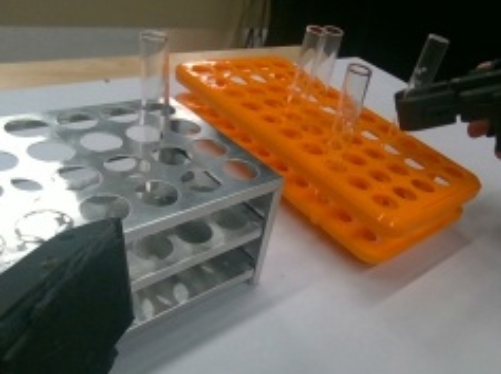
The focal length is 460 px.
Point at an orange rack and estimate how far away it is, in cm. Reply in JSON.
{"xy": [379, 189], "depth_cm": 30.0}
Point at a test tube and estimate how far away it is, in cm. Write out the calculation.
Position in the image: (153, 39)
Edge pixels: (154, 30), (154, 140)
Size in the image = 140 - 30 = 110 px
Real size ≈ 5.9 cm
Distance from the camera = focal length · real size / size in the image = 460 · 5.9 / 110 = 24.7 cm
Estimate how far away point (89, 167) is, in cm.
19.9
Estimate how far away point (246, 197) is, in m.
0.218
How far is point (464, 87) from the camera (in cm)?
33.2
